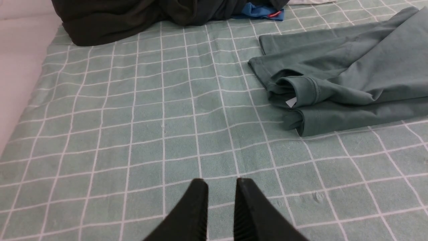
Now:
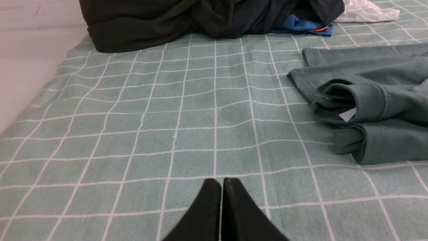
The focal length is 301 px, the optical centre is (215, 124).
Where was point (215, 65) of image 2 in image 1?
[187, 55]
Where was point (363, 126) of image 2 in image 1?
[302, 110]
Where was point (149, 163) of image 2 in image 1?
[146, 150]
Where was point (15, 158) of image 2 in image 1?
[33, 155]
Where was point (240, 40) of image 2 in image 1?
[205, 27]
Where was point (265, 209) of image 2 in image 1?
[237, 176]
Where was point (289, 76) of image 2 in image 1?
[249, 64]
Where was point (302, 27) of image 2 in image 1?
[258, 14]
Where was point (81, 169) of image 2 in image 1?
[92, 159]
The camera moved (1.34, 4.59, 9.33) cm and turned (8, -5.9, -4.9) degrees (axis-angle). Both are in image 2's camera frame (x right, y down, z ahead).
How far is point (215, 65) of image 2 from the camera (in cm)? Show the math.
In image 1: (187, 55)
Lens distortion: small
With the camera's turn undone = (187, 55) rotated by (-8, 5.9, 4.9) degrees = (222, 98)
Disparity in y = 98 − 65 = 33 px
Pixels from centre = 98 − 124 = -26 px
Depth = (focal length × move down − pixels from centre × move ahead) ÷ disparity = (301 × 4.59 − (-26) × 9.33) ÷ 33 = (1381.59 − (-242.58)) ÷ 33 = 1624.17 ÷ 33 = 49.2 cm
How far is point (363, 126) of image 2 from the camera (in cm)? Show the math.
In image 1: (302, 110)
Lens distortion: small
With the camera's turn undone = (302, 110) rotated by (-8, 5.9, 4.9) degrees = (336, 162)
Disparity in y = 162 − 126 = 36 px
Pixels from centre = 162 − 124 = 38 px
Depth = (focal length × move down − pixels from centre × move ahead) ÷ disparity = (301 × 4.59 − 38 × 9.33) ÷ 36 = (1381.59 − 354.54) ÷ 36 = 1027.05 ÷ 36 = 28.5 cm
